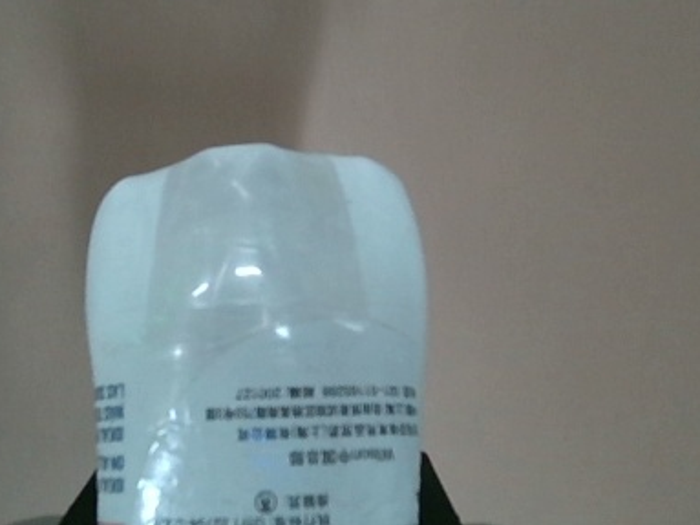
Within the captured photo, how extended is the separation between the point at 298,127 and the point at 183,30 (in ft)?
0.16

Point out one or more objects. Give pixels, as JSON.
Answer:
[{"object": "clear plastic ball tube", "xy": [254, 471]}]

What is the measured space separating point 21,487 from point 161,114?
0.17 metres

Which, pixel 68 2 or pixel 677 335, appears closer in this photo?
pixel 68 2

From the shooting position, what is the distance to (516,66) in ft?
0.80

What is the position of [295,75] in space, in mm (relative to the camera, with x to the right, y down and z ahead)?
(-18, -62, 232)

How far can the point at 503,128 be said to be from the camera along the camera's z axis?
25.4 cm

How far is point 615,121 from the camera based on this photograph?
26.0cm

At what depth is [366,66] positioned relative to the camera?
0.771ft

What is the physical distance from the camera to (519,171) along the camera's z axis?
0.26 m

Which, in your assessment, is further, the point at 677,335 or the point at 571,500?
the point at 571,500

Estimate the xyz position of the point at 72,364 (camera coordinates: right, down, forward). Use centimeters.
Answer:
(-10.7, 3.9, 26.9)

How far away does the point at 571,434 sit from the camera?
331 mm

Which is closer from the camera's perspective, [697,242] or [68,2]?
[68,2]

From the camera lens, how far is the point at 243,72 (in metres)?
0.23

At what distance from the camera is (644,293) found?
0.984 ft

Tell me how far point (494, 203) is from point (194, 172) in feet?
0.55

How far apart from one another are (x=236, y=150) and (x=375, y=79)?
0.411ft
